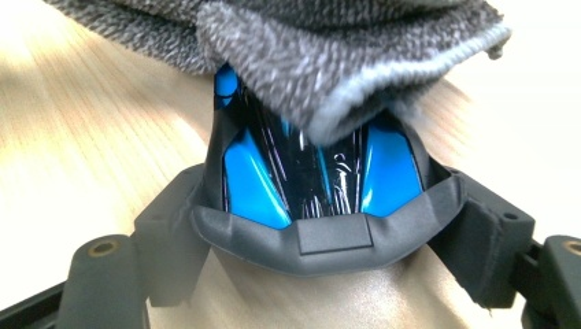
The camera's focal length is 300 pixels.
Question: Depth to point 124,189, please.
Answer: 112 millimetres

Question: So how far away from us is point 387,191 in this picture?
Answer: 67 millimetres

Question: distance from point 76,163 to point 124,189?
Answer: 26 millimetres

